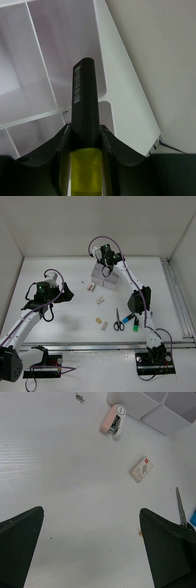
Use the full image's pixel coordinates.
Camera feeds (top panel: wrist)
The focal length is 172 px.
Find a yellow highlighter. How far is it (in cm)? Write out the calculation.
Pixel: (84, 95)
Endpoints: (72, 130), (99, 130)
Apparent size = 99 - 72 = 27 px
Physical size ~ 2.0 cm
Distance = focal length * physical size / apparent size = 172 * 2.0 / 27 = 12.7 cm
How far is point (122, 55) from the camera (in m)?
0.375
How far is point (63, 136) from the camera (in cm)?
10.9
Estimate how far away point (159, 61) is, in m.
0.330
